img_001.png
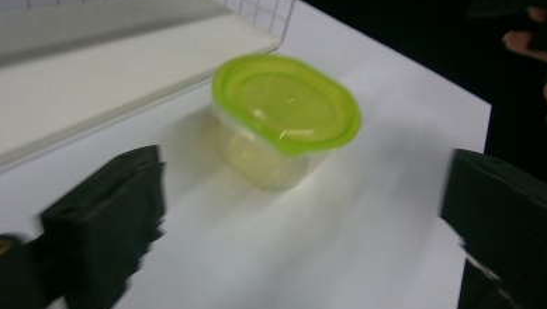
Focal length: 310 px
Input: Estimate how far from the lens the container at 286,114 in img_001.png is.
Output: 20.6 centimetres
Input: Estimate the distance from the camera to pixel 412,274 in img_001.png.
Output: 21.3 centimetres
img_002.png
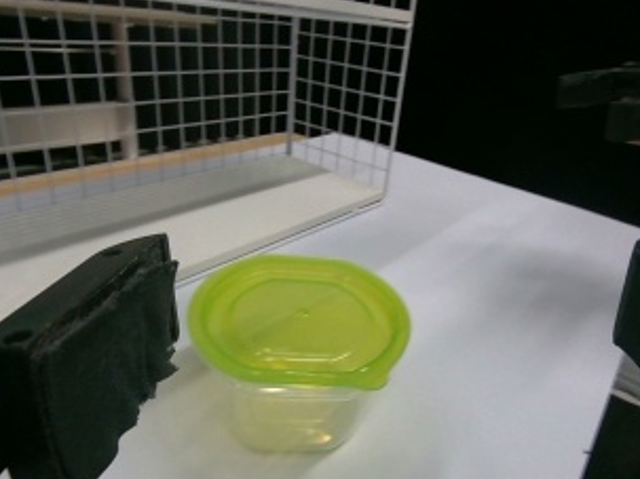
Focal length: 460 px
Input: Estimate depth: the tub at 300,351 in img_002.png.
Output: 20.2 centimetres
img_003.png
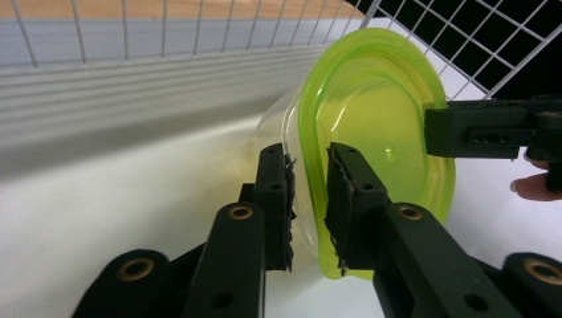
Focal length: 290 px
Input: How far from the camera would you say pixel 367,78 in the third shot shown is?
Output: 13.2 centimetres
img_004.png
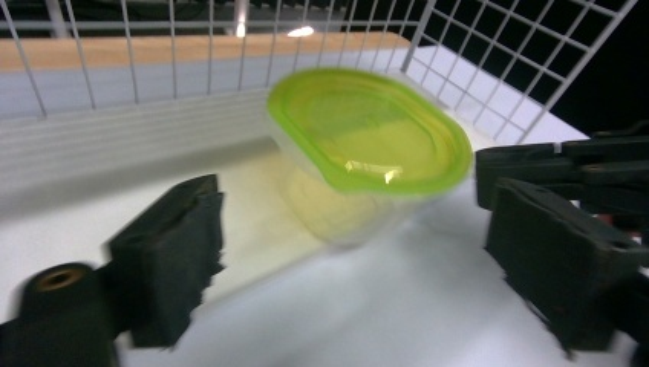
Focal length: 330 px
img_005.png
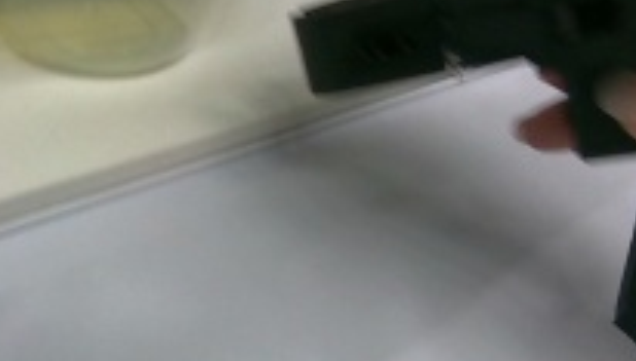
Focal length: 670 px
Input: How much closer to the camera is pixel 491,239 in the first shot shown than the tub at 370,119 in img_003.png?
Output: 6.6 centimetres
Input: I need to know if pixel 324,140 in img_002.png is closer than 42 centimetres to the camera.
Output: No
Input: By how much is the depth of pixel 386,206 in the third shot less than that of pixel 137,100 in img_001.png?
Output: 16.4 centimetres
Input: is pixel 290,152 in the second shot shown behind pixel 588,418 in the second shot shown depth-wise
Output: Yes
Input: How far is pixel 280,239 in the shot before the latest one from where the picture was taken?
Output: 18.1 centimetres
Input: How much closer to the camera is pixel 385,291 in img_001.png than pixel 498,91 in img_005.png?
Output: 13.0 centimetres
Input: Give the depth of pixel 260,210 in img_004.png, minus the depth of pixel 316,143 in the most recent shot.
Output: -5.7 centimetres
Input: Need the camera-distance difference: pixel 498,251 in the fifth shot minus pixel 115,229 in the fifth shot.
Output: 5.4 centimetres
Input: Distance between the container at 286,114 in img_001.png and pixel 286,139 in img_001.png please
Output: 3.2 centimetres
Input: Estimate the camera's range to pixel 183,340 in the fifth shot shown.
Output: 16.8 centimetres
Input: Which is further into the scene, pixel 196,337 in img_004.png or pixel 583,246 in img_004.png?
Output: Pixel 196,337 in img_004.png
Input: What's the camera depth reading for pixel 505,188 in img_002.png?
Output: 62.1 centimetres
